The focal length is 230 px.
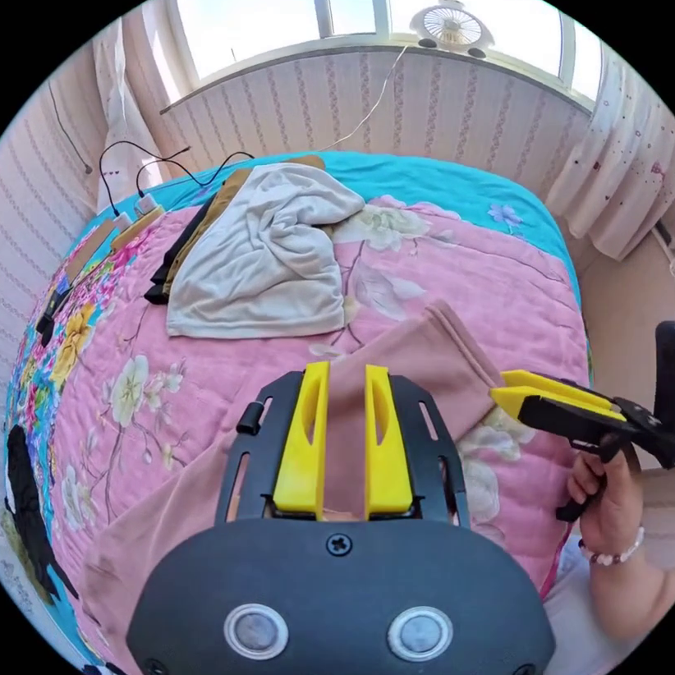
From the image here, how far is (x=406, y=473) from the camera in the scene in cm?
6.4

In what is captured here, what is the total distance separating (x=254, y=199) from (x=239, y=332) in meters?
0.203

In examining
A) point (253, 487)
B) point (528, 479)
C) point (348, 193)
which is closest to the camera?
point (253, 487)

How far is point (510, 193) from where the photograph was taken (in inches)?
14.01

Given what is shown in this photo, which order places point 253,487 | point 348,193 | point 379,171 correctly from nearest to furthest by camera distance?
point 253,487, point 348,193, point 379,171

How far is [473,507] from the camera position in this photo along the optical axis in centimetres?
15.0

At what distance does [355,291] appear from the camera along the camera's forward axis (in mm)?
275

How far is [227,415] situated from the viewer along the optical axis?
0.223 metres

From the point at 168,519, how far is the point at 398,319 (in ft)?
1.168

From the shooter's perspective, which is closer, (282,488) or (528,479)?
(282,488)

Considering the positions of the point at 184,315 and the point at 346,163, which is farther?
the point at 346,163

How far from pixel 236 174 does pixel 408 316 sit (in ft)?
1.547

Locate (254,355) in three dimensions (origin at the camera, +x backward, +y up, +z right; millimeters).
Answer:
(-259, -19, -97)

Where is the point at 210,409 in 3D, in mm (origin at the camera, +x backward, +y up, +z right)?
(-228, -76, -142)

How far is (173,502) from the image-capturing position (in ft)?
0.587

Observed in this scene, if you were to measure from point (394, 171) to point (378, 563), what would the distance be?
0.557 meters

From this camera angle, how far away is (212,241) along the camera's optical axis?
0.962ft

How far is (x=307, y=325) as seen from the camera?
26.0 cm

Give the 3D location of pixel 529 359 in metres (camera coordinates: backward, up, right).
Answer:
(-0.205, -0.018, 0.215)

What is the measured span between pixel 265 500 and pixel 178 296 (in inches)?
12.56

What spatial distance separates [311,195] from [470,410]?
35.2cm

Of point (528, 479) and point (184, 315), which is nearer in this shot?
point (528, 479)

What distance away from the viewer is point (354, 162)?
43.7 centimetres
